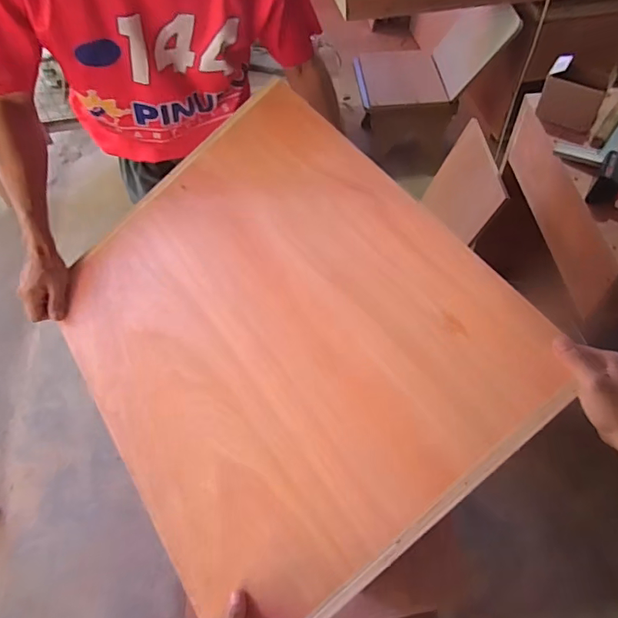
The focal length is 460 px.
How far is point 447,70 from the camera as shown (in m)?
2.176

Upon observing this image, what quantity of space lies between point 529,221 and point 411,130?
1089 mm

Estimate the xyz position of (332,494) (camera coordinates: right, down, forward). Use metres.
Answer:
(0.032, 0.232, 0.568)

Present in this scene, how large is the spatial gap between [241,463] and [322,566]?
166 millimetres

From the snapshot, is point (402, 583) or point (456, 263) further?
point (402, 583)

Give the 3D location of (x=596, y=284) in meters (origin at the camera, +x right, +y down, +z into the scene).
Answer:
(0.665, -0.057, 0.969)

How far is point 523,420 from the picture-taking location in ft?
1.632

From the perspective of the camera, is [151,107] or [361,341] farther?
[151,107]

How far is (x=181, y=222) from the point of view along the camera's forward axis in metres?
0.810

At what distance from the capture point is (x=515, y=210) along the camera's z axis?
1386 mm

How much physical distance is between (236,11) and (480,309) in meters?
0.639

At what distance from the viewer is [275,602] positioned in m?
0.558

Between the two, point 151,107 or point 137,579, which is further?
point 137,579

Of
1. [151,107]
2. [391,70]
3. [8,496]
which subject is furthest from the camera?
[391,70]

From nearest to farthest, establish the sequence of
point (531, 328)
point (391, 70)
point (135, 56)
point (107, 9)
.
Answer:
1. point (531, 328)
2. point (107, 9)
3. point (135, 56)
4. point (391, 70)

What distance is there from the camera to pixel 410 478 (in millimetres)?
536

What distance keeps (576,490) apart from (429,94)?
177.3cm

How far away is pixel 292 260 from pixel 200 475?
324 millimetres

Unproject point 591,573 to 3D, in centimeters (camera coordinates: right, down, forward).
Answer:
(83.1, 77.9, 122.6)

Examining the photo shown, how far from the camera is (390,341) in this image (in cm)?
58.5

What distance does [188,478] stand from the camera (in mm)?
648

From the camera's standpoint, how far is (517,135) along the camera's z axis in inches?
51.15

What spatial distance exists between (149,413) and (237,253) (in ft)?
0.889
